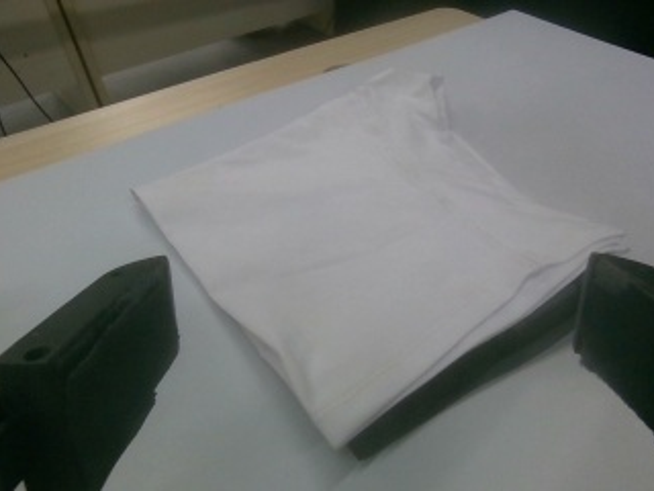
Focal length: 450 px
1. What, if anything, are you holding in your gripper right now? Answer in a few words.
Nothing, the gripper is open
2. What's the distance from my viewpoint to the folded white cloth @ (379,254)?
25.7 centimeters
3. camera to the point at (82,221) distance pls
27.5 centimeters
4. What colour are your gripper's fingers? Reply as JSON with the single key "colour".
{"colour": "black"}
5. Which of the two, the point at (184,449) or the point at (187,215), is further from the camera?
the point at (187,215)
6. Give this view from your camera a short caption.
Folded fabric on a table between gripper fingers
